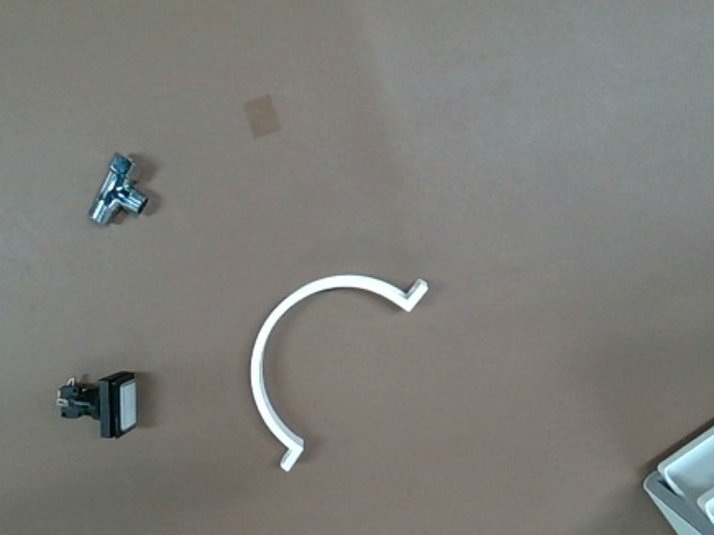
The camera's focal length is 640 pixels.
(1) Estimate the camera's range to the point at (297, 79). Measure in cm.
Solution: roughly 53.3 centimeters
(2) Estimate the camera's range to the point at (291, 255). Measure in cm.
Solution: roughly 54.0 centimeters
(3) Estimate the camera's range to the point at (381, 56). Measure in cm.
Solution: roughly 53.5 centimeters
(4) Estimate the camera's range to the point at (703, 181). Measure in cm.
Solution: roughly 55.1 centimeters
(5) Estimate the camera's range to the point at (179, 457). Measure in cm.
Solution: roughly 54.6 centimeters
(6) Estimate the camera's range to the point at (251, 434). Measure in cm.
Solution: roughly 54.7 centimeters
